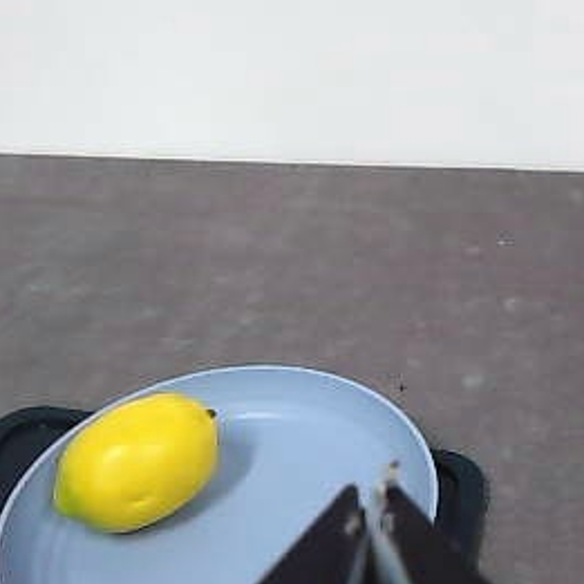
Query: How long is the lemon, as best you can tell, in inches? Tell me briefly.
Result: Approximately 3.1 inches.
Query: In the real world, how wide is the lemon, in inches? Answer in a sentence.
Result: That'd be about 2.1 inches.
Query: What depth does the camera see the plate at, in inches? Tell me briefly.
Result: 18.2 inches.
